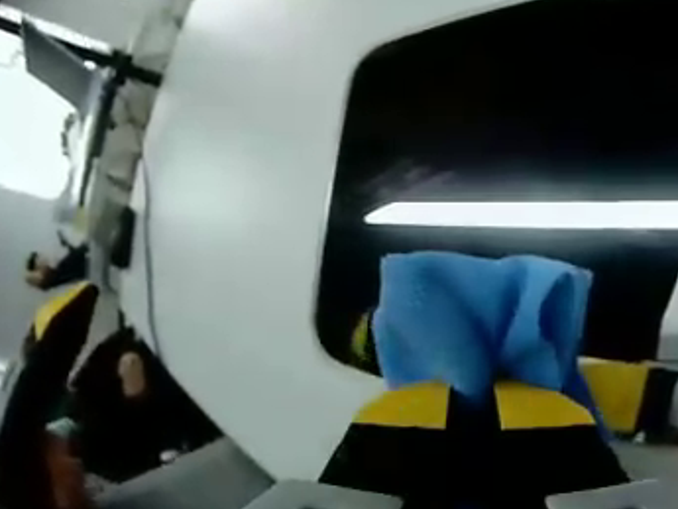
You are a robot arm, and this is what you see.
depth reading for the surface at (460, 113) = 0.151 metres
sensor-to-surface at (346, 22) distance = 0.233 metres
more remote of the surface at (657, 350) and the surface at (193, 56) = the surface at (193, 56)
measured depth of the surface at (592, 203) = 0.108 metres
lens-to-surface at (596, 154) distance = 0.108 metres
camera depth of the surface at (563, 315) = 0.099 metres
